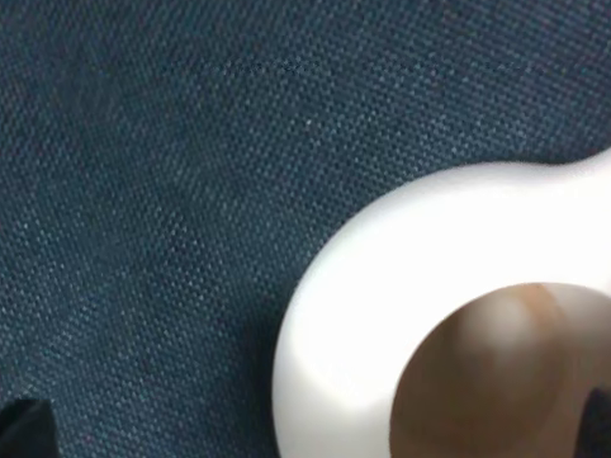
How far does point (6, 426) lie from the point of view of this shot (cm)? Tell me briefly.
In camera coordinates, point (6, 426) has a depth of 9.3 centimetres.

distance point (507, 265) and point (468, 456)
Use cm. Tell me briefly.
Point (507, 265) and point (468, 456) are 6.8 centimetres apart.

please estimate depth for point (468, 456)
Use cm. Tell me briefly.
Point (468, 456) appears at a camera distance of 17.3 centimetres.

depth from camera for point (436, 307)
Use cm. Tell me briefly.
In camera coordinates, point (436, 307) has a depth of 12.2 centimetres.

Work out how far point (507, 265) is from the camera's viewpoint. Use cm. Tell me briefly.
Looking through the camera, point (507, 265) is about 12.2 centimetres away.

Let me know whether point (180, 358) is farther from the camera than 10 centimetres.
yes

